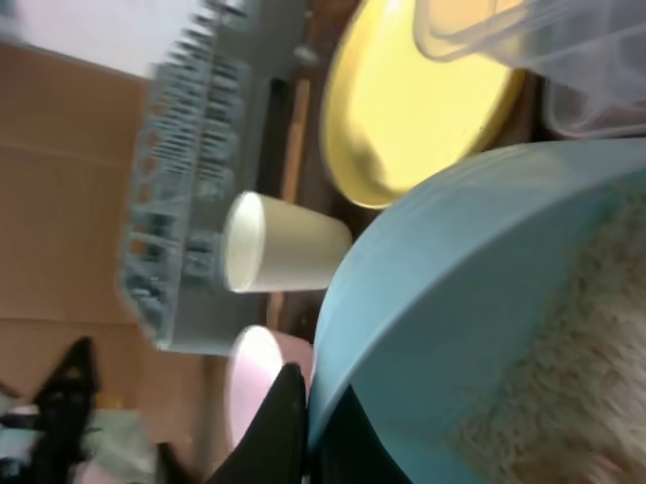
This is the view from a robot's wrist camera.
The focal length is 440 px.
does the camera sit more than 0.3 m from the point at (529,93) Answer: no
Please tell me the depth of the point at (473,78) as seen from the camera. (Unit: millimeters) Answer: 259 mm
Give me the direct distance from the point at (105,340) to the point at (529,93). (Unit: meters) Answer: 1.068 m
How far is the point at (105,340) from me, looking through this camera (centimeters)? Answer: 102.9 cm
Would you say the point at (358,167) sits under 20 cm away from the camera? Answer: no
